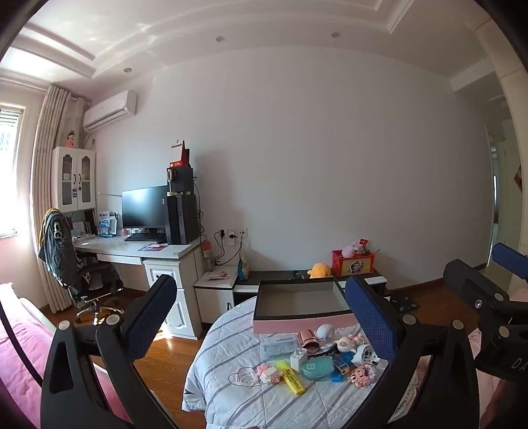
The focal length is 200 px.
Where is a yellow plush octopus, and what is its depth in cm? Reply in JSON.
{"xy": [319, 271], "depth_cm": 143.3}
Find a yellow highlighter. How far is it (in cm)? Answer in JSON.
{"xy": [292, 378], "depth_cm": 31.3}
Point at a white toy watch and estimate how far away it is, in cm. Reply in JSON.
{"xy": [365, 355], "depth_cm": 32.8}
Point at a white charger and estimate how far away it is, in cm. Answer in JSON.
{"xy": [299, 360], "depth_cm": 33.6}
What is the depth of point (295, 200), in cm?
168.4
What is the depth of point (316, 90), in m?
1.563
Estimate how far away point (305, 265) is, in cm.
173.4
